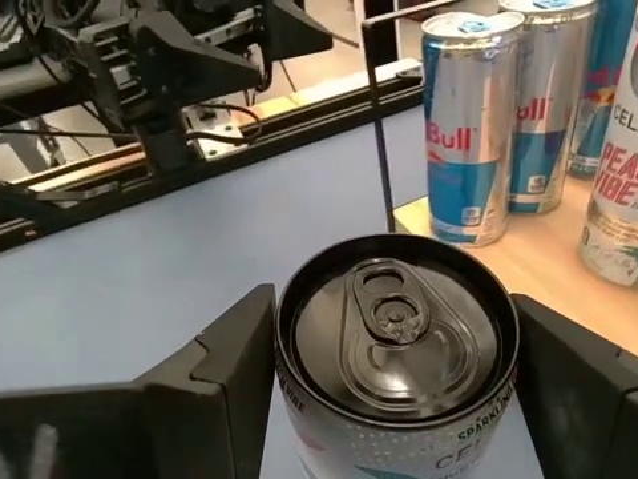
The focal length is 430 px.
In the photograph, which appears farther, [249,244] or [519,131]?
[249,244]

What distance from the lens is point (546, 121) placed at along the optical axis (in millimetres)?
247

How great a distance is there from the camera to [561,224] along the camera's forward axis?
0.914ft

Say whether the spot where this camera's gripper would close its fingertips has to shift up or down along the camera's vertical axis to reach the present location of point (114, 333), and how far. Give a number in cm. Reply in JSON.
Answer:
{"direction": "down", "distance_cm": 5.5}

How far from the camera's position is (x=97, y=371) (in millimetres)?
328

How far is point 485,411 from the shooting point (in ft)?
0.260

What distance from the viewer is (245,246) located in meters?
0.409

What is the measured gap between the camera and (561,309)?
0.749ft

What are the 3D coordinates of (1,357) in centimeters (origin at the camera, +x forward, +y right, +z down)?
(35.9, -24.7, 9.2)

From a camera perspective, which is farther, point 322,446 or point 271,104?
point 271,104

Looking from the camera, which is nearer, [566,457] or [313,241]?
[566,457]

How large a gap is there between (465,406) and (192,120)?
598 mm

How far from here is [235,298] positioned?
1.173 ft

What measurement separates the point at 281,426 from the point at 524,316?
0.211 metres

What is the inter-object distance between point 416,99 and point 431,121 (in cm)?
35.6

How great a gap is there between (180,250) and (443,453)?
376mm

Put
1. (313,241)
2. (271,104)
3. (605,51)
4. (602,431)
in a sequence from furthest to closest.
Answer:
(271,104) → (313,241) → (605,51) → (602,431)

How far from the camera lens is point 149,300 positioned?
0.377m

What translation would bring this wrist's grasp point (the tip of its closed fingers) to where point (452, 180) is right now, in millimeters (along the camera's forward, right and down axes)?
(146, 60, -55)

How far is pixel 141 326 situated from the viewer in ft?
1.165

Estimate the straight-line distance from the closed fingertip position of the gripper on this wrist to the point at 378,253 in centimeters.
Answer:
1.6

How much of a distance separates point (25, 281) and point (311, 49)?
1.130 feet

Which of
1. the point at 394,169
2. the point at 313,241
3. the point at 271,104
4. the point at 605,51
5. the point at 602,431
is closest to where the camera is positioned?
the point at 602,431

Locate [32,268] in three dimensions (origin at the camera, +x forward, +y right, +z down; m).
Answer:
(0.449, -0.280, 0.028)

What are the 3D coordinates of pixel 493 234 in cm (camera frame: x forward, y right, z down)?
(27.6, 11.5, -0.3)

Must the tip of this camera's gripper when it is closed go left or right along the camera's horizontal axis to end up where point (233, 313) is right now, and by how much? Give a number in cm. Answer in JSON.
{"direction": "left", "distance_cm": 3.8}

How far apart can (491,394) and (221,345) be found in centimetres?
5.0
